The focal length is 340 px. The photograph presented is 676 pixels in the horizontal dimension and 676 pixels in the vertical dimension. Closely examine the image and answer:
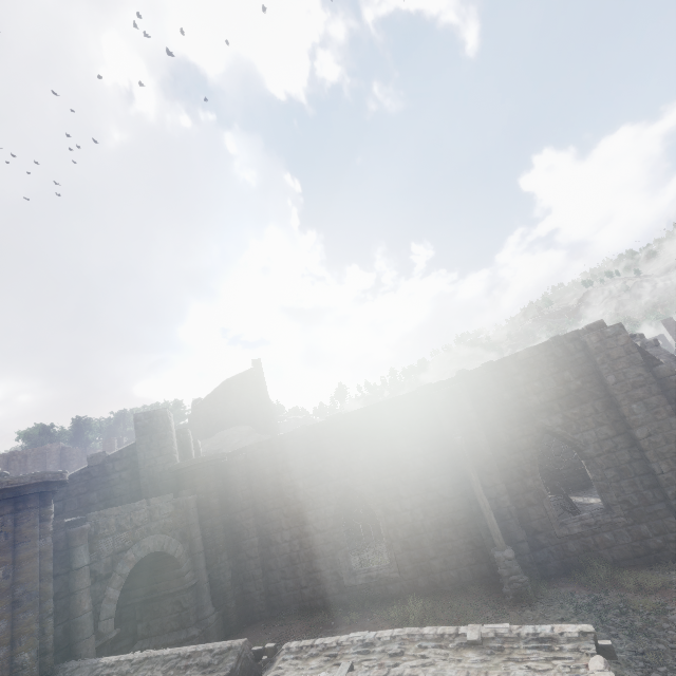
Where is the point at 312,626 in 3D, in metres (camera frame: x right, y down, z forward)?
(-0.85, 9.48, 11.09)

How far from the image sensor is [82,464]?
130ft

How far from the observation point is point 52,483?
827 centimetres

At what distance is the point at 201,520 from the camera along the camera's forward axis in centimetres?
1325

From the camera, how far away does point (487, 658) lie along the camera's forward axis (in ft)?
11.8

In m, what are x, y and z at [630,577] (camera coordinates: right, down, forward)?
(7.94, 6.50, 9.19)

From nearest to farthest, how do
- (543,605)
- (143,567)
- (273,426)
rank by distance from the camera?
(543,605), (143,567), (273,426)

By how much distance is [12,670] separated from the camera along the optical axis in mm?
6641

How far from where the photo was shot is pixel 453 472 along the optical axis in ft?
40.4

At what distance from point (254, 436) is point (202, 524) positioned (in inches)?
1129

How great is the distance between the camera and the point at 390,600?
11.6 meters

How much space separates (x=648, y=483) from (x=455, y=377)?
6488 mm

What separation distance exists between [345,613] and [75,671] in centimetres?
785

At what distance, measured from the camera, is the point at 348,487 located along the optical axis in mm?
13242

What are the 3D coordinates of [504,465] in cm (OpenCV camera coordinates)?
(586, 449, 1191)

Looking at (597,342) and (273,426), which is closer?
(597,342)

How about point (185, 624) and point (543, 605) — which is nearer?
point (543, 605)

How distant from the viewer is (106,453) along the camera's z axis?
1413 centimetres

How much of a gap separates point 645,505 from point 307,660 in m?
11.7

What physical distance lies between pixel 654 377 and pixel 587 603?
7.31m

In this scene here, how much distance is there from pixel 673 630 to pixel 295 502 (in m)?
11.0

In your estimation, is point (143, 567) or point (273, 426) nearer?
point (143, 567)

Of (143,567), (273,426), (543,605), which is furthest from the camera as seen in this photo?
(273,426)
